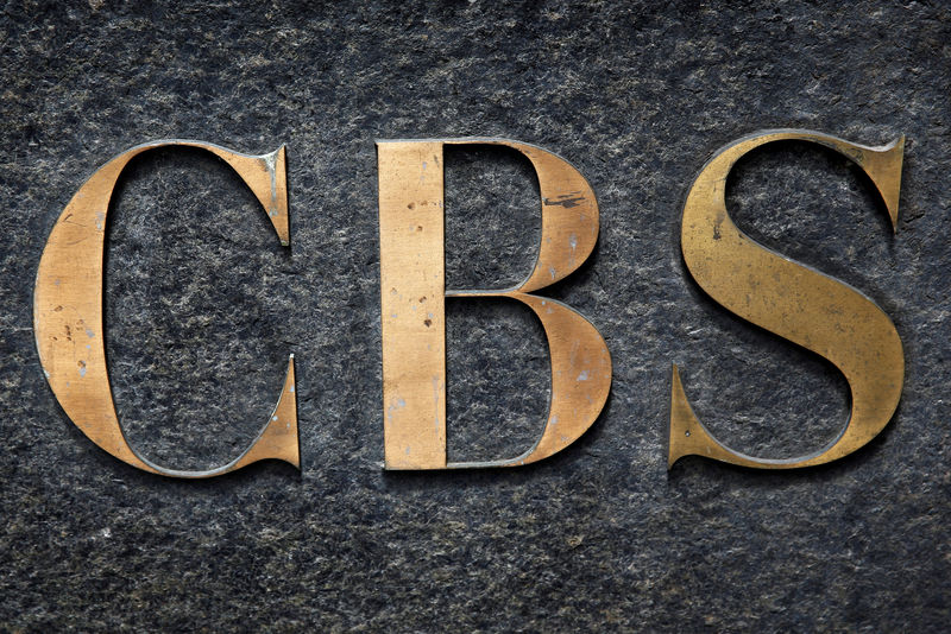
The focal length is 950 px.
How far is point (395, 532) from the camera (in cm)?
52.7
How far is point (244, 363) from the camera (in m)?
0.518
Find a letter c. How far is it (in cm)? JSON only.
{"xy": [86, 321], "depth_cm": 50.9}
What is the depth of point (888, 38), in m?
0.511
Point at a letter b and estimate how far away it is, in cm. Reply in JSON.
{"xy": [429, 296], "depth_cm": 51.1}
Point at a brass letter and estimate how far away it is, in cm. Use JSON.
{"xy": [792, 304], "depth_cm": 51.2}
